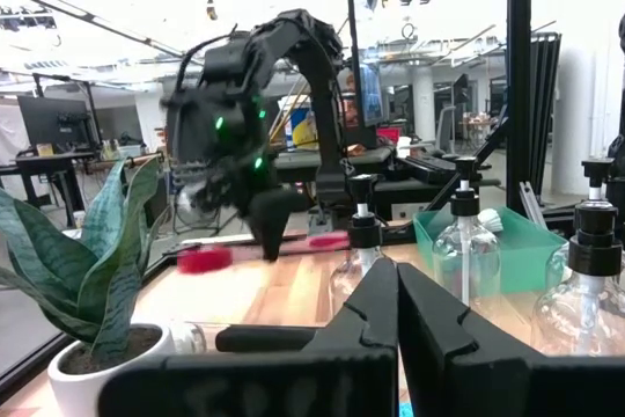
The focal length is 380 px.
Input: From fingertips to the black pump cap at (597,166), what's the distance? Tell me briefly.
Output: I'd put it at 282 mm.
